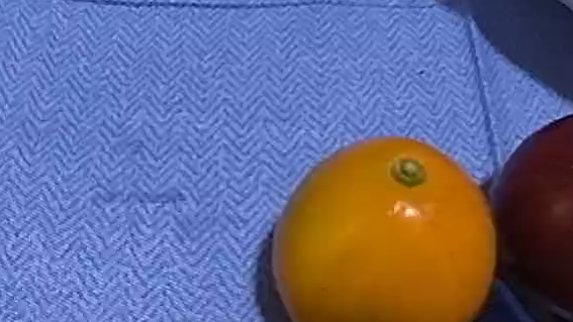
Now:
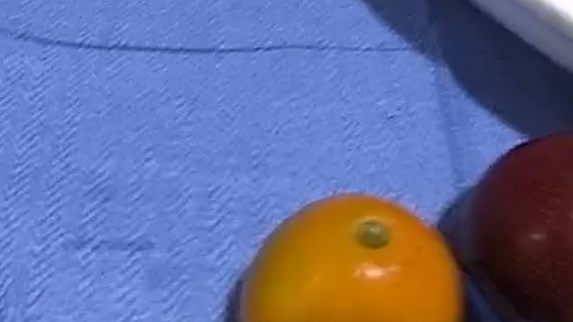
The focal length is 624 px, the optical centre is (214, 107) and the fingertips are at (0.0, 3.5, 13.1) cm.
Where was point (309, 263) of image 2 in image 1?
[343, 205]
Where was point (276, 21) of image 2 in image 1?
out of view
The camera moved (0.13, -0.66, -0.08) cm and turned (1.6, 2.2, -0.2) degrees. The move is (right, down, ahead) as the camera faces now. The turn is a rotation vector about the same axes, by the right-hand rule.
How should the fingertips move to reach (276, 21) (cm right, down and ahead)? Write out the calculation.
In image 1: out of view, so can't triangulate
Depth by eye ≈ 16.4 cm
Right of the camera = (x - centre x) × depth / focal length = (276 - 214) × 16.4 / 624 = 1.6 cm
Down from the camera = (y - centre y) × depth / focal length = (21 - 107) × 16.4 / 624 = -2.3 cm
From the fingertips = (right, down, depth) - fingertips = (1.6, -2.3, 16.4) - (0.0, 3.5, 13.1) = (1.6, -5.8, 3.3) cm
Would the fingertips close on that exact spot? no
